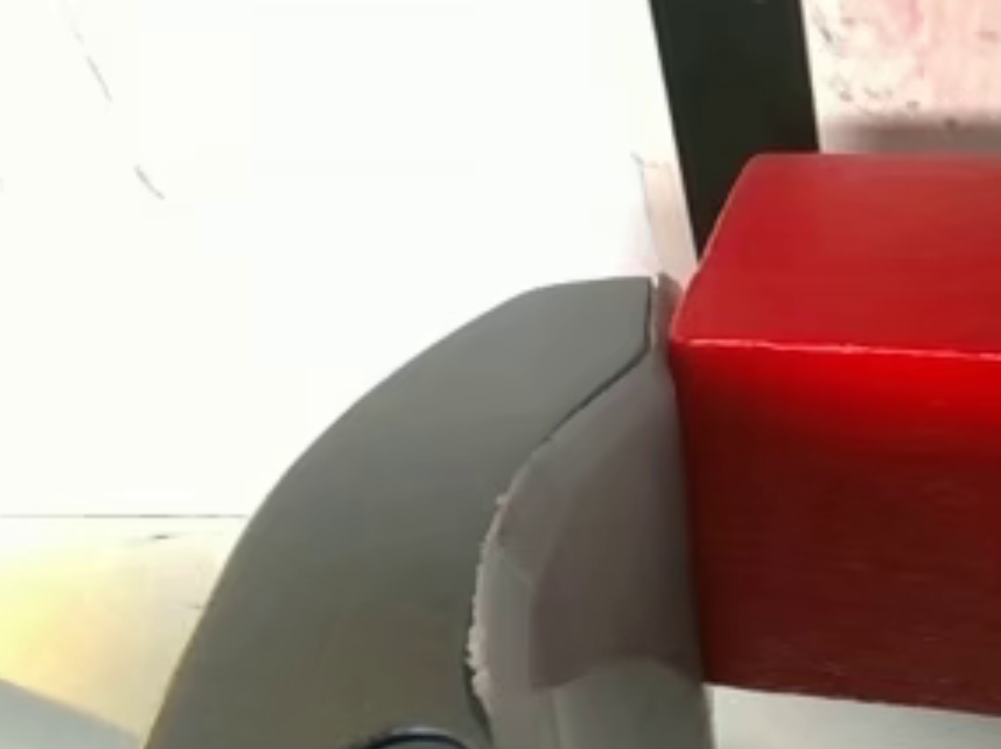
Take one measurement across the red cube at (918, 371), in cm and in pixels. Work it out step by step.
Actual span ≈ 5.5 cm
Edges: (889, 701), (938, 154)
Span in the image = √((938 - 889)² + (701 - 154)²) = 549 px
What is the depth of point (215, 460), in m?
0.221
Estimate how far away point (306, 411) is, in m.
0.211
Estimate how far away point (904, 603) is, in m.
0.120
